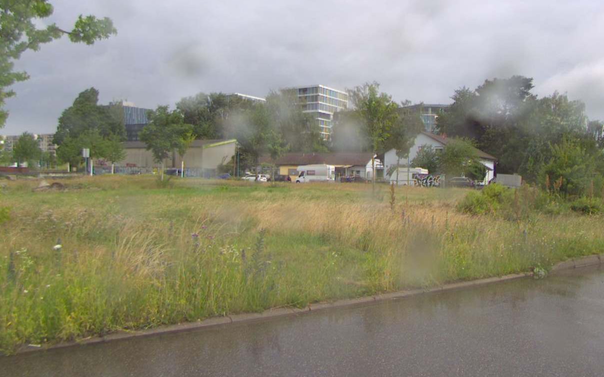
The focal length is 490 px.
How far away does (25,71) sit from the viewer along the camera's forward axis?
7439 mm

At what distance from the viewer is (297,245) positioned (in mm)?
8965

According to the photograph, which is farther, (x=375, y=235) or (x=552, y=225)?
(x=552, y=225)

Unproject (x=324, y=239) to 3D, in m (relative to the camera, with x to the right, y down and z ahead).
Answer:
(0.42, 0.94, 9.56)

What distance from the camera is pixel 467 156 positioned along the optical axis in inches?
2763

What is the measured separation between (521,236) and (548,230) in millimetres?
1295

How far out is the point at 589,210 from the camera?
1530 centimetres

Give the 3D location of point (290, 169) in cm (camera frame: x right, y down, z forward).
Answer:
(-178, -296, 7860)

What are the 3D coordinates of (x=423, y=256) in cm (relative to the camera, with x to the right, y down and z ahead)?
(180, 97, 733)

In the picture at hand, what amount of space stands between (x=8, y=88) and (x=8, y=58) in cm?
48

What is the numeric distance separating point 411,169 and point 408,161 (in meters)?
5.77

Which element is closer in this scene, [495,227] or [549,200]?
[495,227]

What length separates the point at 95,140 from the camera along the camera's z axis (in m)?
63.1

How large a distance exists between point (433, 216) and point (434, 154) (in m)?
57.7

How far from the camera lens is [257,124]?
45.9 m

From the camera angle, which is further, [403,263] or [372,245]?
[372,245]

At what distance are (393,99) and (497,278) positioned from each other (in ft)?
56.1

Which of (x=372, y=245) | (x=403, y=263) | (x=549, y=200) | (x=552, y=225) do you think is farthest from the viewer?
(x=549, y=200)

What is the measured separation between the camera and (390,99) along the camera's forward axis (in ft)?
79.4

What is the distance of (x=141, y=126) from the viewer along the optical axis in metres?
33.5

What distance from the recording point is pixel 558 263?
9.02 m

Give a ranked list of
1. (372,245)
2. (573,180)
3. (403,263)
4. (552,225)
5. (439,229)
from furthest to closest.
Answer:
(573,180) → (552,225) → (439,229) → (372,245) → (403,263)

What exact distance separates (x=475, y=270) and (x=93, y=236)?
606 cm
